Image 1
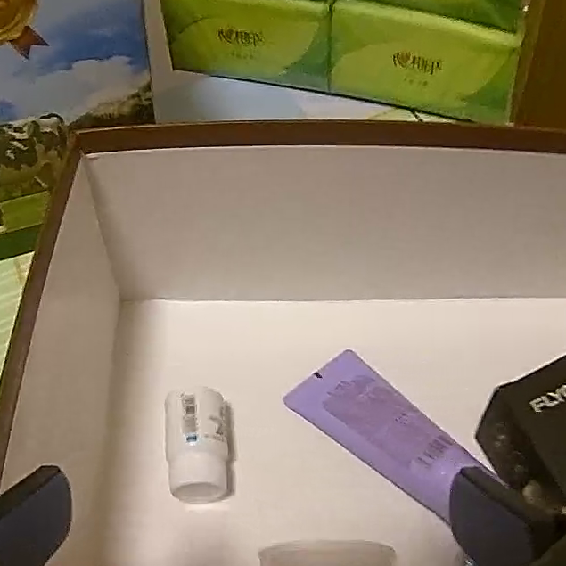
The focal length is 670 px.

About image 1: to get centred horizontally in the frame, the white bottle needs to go right.
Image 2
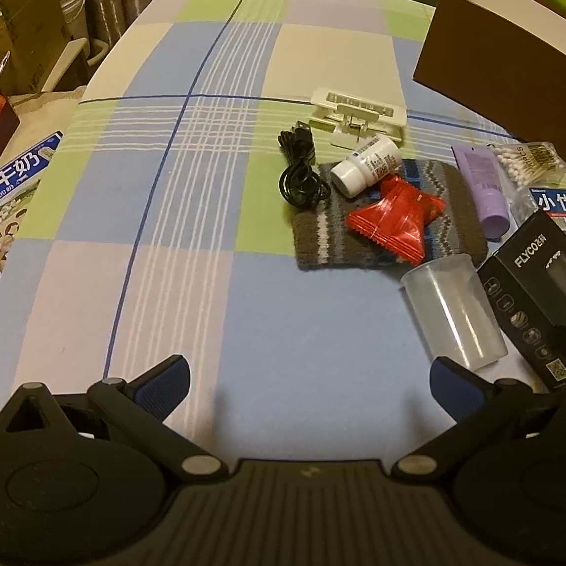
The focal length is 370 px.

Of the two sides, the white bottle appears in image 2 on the right.
